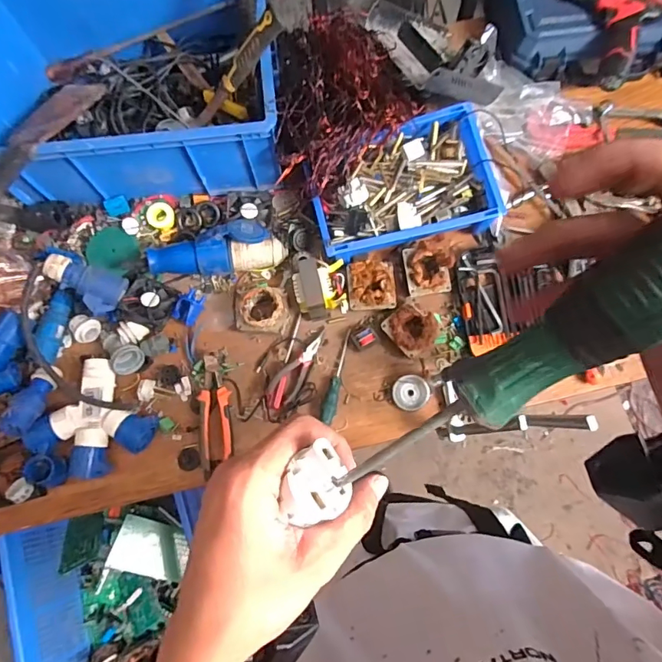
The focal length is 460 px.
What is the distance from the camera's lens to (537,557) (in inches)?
15.60

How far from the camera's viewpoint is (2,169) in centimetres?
67.3

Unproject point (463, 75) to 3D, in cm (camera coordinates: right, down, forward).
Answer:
(24.1, -46.1, 84.5)

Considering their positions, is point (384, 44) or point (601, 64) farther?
point (601, 64)

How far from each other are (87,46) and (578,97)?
964 mm

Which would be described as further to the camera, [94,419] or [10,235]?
[10,235]

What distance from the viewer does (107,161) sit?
0.778m

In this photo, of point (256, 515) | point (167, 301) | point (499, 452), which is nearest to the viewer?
point (256, 515)

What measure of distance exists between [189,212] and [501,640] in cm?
80.9

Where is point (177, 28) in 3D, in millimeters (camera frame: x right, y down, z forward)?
(-301, -592, 930)

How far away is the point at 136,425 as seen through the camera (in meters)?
0.749

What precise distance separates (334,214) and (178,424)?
0.453 metres

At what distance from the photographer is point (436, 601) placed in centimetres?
33.8

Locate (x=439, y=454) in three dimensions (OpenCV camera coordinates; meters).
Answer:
(0.349, 0.397, 1.457)

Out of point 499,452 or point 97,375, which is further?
point 499,452

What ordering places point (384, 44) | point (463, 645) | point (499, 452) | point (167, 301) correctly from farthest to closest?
point (499, 452)
point (167, 301)
point (384, 44)
point (463, 645)

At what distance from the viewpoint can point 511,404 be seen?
0.168 meters

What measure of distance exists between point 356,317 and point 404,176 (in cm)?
26.0

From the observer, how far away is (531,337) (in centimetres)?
16.2

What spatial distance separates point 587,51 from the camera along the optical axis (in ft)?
2.860

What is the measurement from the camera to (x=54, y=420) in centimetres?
75.9

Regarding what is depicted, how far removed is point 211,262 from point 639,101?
36.88 inches

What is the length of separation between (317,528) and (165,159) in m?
0.743
